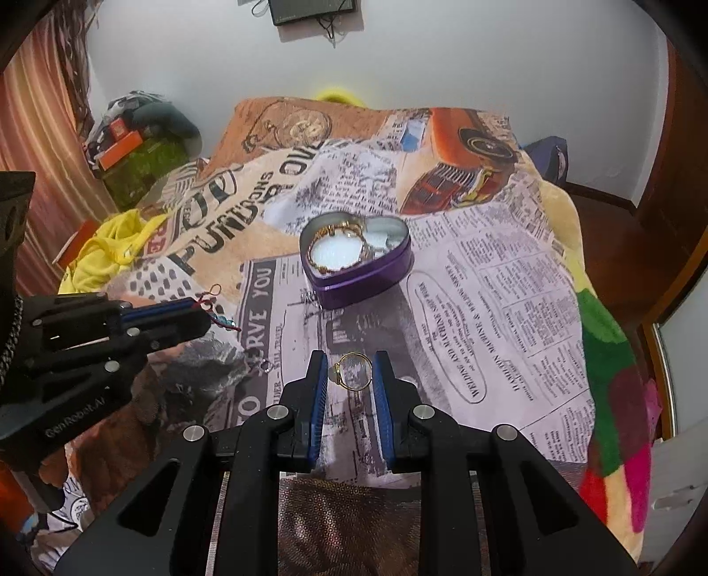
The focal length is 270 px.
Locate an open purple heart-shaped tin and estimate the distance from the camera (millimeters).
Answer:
(367, 284), 215 millimeters

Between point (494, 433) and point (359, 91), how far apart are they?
146.6 cm

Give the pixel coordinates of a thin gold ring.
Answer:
[352, 371]

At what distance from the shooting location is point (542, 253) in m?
0.223

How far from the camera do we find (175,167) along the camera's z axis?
1.352 m

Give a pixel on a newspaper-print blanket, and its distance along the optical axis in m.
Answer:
[487, 310], 0.191 m

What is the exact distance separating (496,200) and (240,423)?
0.349m

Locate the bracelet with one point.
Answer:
(221, 320)

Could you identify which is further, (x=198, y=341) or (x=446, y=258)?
(x=446, y=258)

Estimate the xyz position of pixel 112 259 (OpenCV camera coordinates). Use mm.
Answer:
(-554, -79, 470)

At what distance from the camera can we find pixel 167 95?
1093mm

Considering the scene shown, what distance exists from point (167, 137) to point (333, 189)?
1613 millimetres

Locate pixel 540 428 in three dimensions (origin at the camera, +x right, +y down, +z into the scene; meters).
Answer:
(0.115, 0.080, 0.116)

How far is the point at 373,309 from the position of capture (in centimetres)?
21.4

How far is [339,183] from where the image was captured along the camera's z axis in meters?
0.327

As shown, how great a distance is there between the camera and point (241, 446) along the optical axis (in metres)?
0.062

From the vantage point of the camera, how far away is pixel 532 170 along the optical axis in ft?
1.410

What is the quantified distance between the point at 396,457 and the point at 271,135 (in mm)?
623

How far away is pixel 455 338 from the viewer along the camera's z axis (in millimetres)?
182

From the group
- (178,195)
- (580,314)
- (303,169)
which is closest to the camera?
(580,314)

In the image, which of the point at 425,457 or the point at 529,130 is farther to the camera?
the point at 529,130
